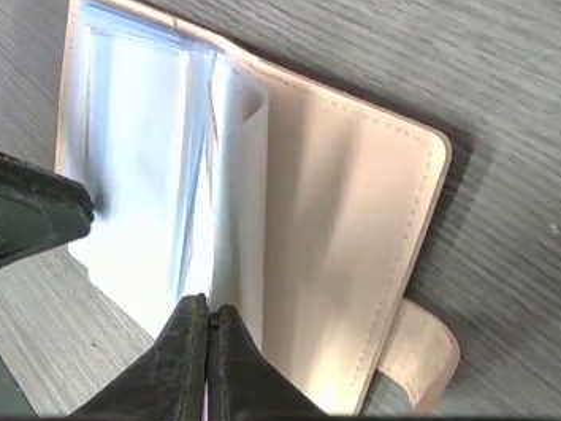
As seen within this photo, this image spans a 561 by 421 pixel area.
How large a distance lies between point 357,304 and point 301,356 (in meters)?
0.026

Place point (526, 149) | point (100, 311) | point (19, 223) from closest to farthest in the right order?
point (526, 149) < point (19, 223) < point (100, 311)

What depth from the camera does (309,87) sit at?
0.158 meters

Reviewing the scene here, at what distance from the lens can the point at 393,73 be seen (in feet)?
0.479

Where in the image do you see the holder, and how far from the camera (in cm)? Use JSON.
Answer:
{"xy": [344, 257], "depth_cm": 15.5}

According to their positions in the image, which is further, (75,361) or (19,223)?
(75,361)

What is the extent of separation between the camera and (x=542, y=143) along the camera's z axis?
126mm

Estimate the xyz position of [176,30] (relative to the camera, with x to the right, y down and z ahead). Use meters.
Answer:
(-0.032, -0.055, 0.190)

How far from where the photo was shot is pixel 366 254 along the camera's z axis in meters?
0.151

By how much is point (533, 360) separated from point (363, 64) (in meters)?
0.076

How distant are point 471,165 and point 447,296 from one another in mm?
30

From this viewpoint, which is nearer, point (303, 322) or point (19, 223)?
point (303, 322)

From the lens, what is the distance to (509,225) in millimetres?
133

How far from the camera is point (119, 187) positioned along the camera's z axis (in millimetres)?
215

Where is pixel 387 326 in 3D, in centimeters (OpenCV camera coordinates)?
(2.5, 2.8, 15.0)

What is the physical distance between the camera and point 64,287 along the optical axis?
0.884 feet

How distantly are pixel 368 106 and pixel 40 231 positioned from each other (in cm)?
12.2

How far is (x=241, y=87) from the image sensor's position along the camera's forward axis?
0.166 metres
